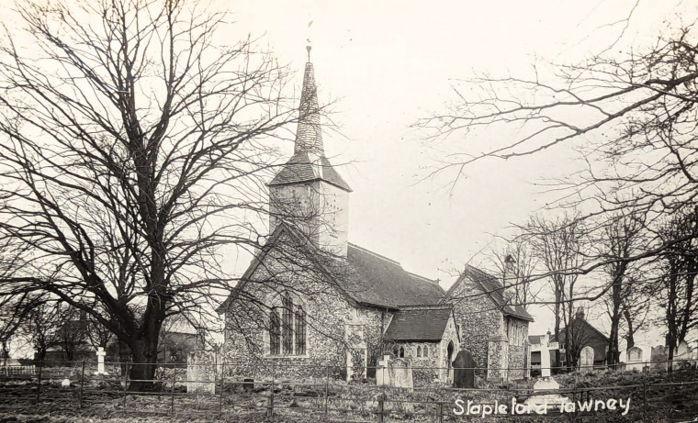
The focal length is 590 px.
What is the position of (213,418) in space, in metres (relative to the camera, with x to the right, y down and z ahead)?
(-2.94, 4.51, 12.84)

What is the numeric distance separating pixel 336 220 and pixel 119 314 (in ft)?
57.3

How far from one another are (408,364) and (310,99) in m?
9.55

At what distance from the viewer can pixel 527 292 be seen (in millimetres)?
29391

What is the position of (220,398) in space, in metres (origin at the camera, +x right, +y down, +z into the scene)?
(-2.93, 4.28, 13.51)

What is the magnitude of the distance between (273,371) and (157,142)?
52.4 feet

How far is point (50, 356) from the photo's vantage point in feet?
173

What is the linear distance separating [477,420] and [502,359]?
20485 mm

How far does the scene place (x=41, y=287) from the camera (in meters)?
13.3

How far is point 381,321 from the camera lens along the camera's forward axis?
3045 cm

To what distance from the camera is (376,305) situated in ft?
95.9

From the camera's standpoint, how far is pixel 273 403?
44.4ft

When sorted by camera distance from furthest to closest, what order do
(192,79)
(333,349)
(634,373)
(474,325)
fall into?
1. (474,325)
2. (333,349)
3. (634,373)
4. (192,79)

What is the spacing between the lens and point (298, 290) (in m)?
14.4

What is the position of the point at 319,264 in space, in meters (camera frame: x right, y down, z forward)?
(-0.72, 1.28, 14.20)

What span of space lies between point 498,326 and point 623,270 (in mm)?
28085

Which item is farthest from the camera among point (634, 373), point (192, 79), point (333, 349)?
point (333, 349)

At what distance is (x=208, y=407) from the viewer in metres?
14.1

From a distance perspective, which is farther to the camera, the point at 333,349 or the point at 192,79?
the point at 333,349

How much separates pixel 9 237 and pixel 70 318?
3163 millimetres

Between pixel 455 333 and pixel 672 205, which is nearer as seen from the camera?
pixel 672 205

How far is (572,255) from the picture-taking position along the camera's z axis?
8.12 meters

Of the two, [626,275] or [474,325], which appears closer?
[626,275]
